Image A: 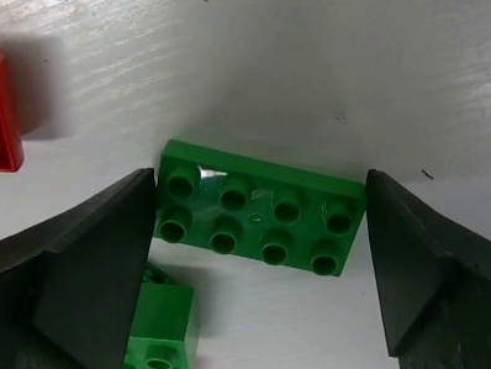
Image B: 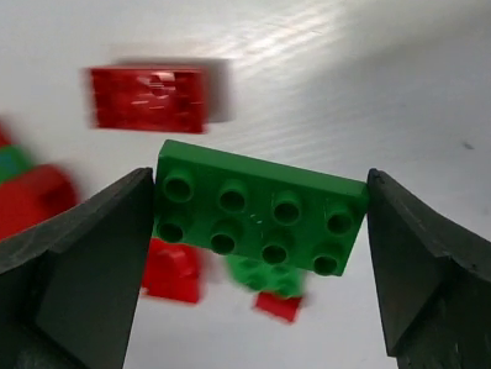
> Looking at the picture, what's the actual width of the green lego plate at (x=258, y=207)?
It's about 1.2 inches across.
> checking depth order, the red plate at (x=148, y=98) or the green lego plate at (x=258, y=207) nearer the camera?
The green lego plate sits closer.
